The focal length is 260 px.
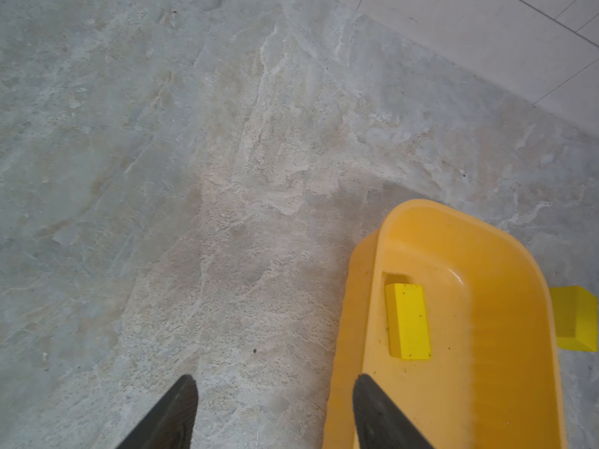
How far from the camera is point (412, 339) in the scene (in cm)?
22.5

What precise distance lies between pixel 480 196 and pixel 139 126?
1.240 feet

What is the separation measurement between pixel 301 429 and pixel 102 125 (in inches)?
11.08

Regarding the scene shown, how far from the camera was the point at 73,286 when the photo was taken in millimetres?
168

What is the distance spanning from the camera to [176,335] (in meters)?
0.181

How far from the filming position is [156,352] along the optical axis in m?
0.173

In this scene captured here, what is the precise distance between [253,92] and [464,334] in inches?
12.01

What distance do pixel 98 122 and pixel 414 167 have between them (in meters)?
0.319

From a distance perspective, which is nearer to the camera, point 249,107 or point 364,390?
point 364,390

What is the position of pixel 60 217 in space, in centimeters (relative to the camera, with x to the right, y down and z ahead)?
(-17.8, -0.5, 17.7)

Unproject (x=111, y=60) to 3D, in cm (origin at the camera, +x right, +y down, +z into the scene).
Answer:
(-17.2, -14.0, 22.7)

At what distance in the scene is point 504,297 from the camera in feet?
0.819

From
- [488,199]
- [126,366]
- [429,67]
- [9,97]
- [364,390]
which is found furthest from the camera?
[429,67]

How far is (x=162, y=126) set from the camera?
0.737ft

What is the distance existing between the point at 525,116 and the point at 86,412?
599 millimetres

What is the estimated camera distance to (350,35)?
0.345 metres

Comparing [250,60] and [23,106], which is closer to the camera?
[23,106]

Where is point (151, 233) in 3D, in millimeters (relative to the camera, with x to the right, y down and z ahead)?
(-118, 7, 196)

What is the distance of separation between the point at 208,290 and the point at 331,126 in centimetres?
20.5

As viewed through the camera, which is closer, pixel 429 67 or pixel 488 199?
pixel 488 199

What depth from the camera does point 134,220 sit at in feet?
0.638

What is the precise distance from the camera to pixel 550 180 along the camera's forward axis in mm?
390

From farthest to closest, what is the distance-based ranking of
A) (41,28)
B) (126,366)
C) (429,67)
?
1. (429,67)
2. (41,28)
3. (126,366)
